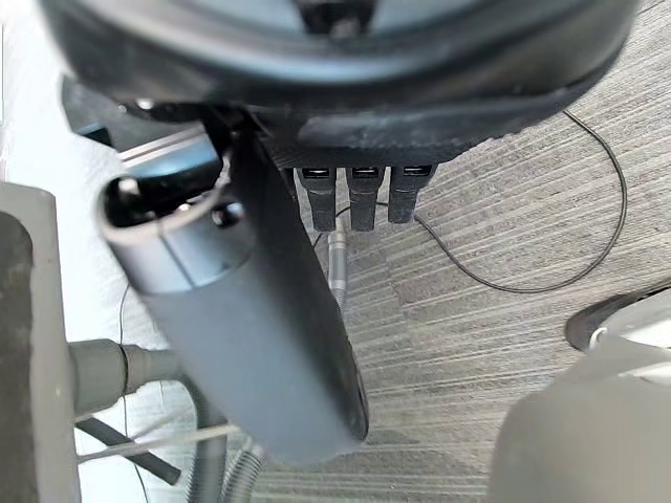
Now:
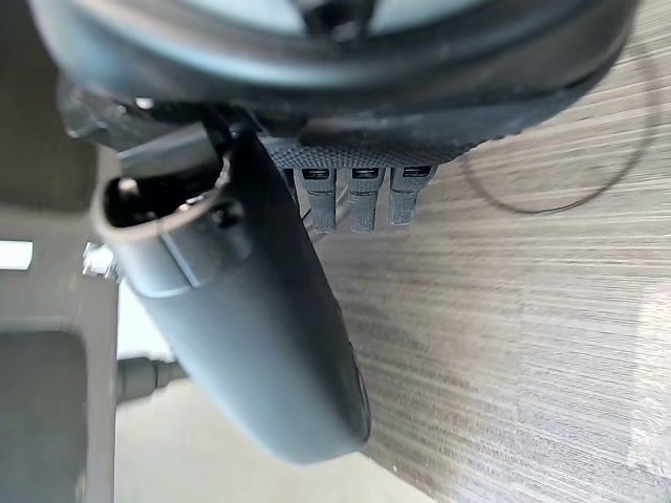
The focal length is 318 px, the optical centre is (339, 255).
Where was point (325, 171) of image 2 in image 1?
on the gripper
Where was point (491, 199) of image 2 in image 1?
[483, 281]
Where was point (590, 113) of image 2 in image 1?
[551, 186]
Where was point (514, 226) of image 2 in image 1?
[518, 305]
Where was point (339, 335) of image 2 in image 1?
on the gripper
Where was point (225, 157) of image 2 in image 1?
on the gripper
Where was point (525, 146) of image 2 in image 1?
[499, 225]
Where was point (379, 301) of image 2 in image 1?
[393, 418]
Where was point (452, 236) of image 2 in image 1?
[455, 326]
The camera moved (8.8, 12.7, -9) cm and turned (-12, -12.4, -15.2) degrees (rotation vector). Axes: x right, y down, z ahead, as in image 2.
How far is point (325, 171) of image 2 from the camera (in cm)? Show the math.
Same point in image 1: it moves with the camera, so can't triangulate
Depth by eye ≈ 10.9 cm
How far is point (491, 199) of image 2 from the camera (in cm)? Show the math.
Same point in image 1: (483, 281)
Lens distortion: small
Corrected for the turn = (483, 281) rotated by (12, 12.4, 15.2) degrees = (569, 265)
Shift in x = 569 - 491 = 78 px
Pixels from centre = 569 - 339 = 230 px
Depth = (focal length * move right - pixels from centre * move ahead) / shift = (318 * 8.8 - 230 * (-9)) / 78 = (2798.4 - (-2070)) / 78 = 4868.4 / 78 = 62.4 cm
